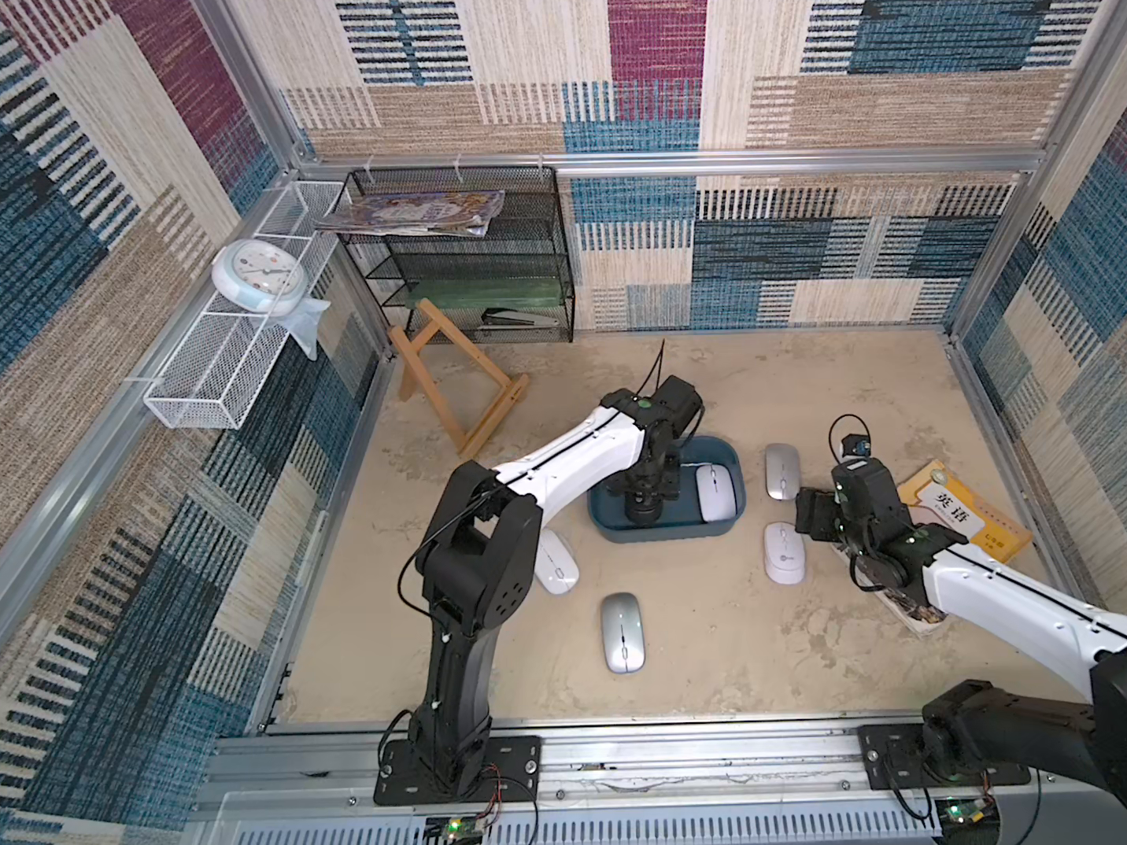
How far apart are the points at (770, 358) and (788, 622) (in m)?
0.52
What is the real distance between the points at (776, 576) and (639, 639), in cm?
22.2
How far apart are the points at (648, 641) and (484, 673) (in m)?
0.24
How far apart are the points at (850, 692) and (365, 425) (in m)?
0.96
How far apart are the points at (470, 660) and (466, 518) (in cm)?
14.0
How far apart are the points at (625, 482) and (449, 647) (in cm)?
33.5
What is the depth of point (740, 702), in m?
0.80
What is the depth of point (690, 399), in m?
0.78
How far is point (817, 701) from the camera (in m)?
0.80
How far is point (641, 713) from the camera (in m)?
0.79
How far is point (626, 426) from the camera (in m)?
0.65
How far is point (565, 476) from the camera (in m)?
0.57
